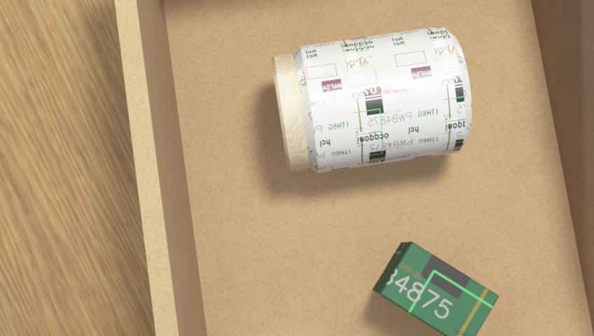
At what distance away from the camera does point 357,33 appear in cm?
55.9

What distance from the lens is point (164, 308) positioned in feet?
1.382

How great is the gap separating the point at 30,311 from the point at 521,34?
1.368ft

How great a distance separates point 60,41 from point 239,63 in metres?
0.137

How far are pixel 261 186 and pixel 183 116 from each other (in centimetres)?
7.8

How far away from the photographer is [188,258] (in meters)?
0.499

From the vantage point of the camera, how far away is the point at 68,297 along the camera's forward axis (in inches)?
21.33

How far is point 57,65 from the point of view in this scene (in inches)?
22.08

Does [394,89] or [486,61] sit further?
[486,61]

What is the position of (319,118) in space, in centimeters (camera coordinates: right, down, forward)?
(1.4, -3.1, 46.6)

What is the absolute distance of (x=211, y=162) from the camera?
0.548 m

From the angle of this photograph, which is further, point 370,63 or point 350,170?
point 350,170

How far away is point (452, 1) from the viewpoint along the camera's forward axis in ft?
1.841

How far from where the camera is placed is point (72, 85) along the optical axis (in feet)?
1.835

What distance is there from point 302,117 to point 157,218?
0.366ft

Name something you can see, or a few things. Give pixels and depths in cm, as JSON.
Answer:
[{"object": "box", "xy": [435, 292], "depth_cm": 48.3}]

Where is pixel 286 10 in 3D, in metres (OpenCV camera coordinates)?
(-0.008, -0.119, 0.561)
